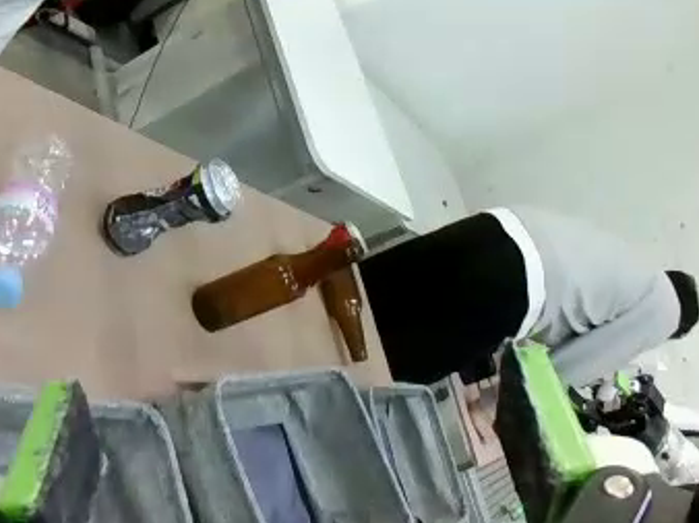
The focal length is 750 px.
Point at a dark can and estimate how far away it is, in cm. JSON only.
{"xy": [203, 197], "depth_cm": 66.9}
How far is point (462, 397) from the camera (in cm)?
200.2
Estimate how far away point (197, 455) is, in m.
0.585
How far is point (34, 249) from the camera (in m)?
0.555
